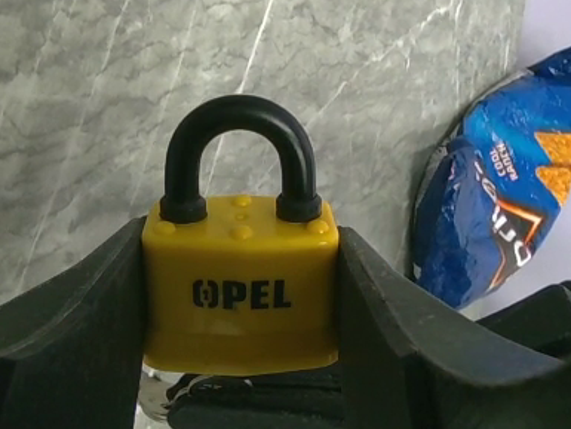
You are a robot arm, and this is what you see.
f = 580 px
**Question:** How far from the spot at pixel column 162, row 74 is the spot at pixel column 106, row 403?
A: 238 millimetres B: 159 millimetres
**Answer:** B

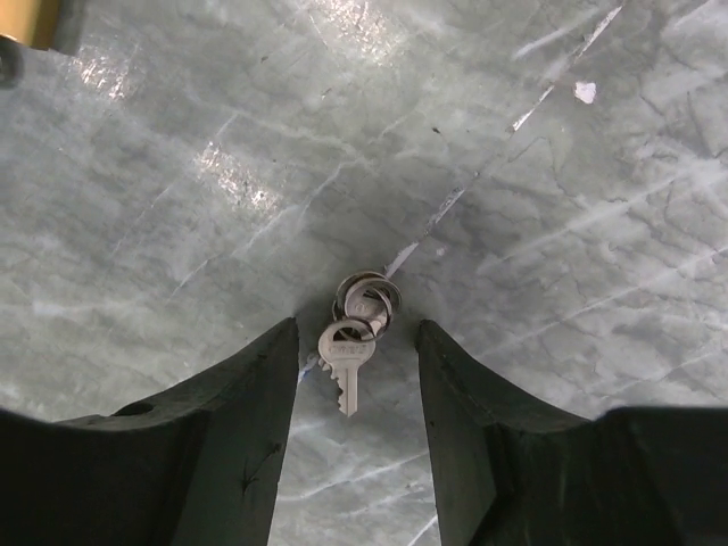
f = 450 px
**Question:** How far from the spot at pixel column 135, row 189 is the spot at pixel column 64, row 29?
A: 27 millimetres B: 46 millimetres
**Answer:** B

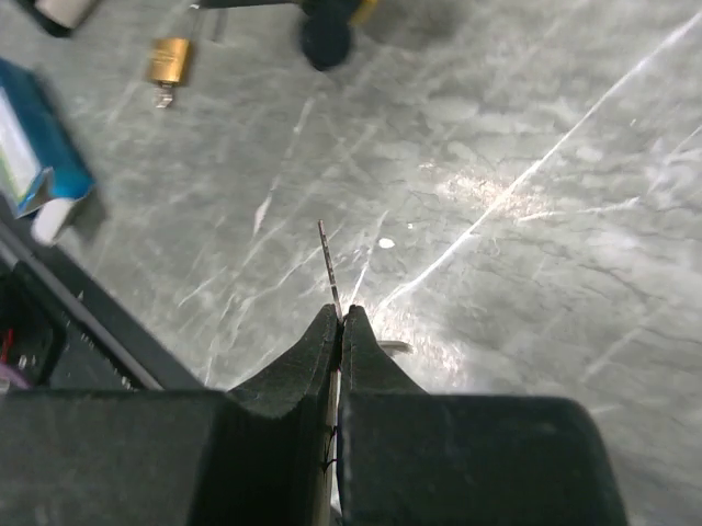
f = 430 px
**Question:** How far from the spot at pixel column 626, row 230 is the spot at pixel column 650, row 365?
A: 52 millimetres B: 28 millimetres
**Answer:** A

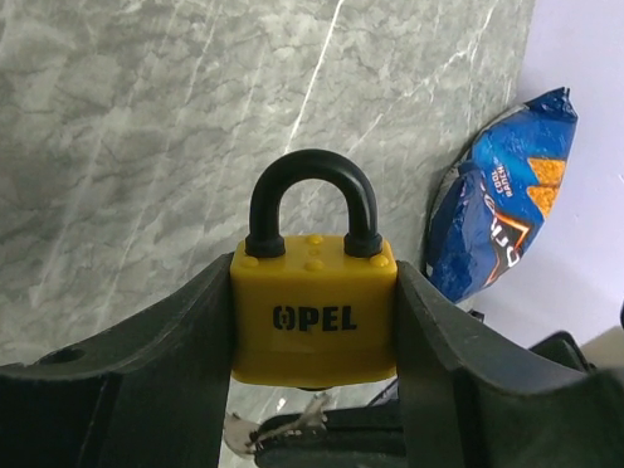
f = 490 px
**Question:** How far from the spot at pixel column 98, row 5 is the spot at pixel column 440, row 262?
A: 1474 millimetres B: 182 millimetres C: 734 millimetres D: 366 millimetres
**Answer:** D

